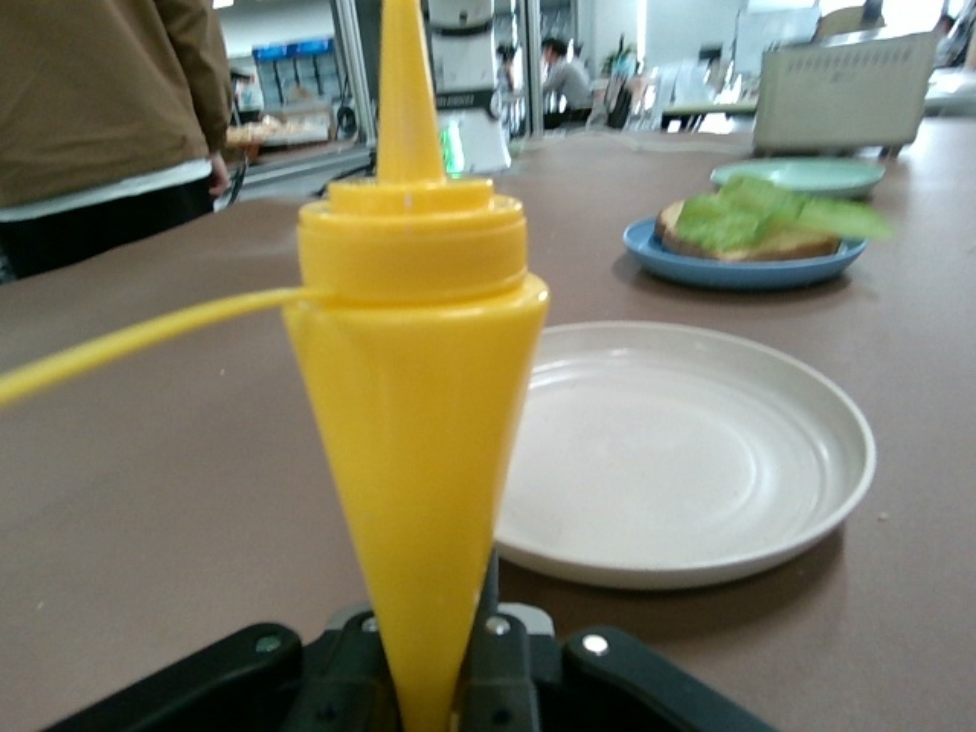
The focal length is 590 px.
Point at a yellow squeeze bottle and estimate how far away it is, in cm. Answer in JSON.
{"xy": [415, 346], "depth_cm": 8.8}
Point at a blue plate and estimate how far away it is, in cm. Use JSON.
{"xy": [690, 270], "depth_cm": 45.9}
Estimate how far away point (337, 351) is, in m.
0.088
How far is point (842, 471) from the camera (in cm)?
22.9
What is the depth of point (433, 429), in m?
0.094
